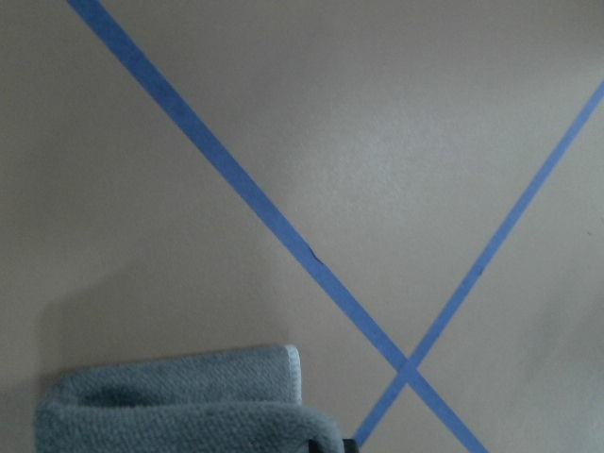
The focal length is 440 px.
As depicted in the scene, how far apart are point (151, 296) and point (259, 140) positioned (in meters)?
0.090

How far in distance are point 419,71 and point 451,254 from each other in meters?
0.114

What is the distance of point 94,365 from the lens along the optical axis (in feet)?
0.618

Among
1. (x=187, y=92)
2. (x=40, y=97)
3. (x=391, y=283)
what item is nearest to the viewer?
(x=40, y=97)

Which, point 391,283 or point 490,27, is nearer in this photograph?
point 391,283

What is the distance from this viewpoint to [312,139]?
9.05 inches

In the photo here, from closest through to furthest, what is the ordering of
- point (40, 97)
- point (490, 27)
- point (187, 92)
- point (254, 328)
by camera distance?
point (40, 97), point (187, 92), point (254, 328), point (490, 27)

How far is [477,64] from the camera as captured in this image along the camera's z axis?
27.9 cm

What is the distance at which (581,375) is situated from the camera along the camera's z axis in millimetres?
350

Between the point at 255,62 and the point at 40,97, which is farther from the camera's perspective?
the point at 255,62

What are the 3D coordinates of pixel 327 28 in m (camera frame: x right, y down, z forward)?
(0.013, -0.105, 0.230)

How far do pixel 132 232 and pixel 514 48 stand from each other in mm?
270

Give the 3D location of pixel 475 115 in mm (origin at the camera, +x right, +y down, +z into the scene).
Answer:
(111, -72, 281)

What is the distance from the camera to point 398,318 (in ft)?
0.859

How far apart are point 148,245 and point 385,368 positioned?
15.4cm

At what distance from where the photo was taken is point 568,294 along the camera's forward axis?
336 millimetres

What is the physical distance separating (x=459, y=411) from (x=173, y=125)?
0.820 ft

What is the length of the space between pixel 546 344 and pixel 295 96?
0.865 ft

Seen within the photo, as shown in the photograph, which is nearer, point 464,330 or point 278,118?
point 278,118

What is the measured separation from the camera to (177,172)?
20.0 centimetres

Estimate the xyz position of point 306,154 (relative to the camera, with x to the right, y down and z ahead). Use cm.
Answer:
(0.2, -3.9, 22.8)

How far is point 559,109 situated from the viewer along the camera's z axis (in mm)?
318

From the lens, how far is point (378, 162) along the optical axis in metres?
0.250
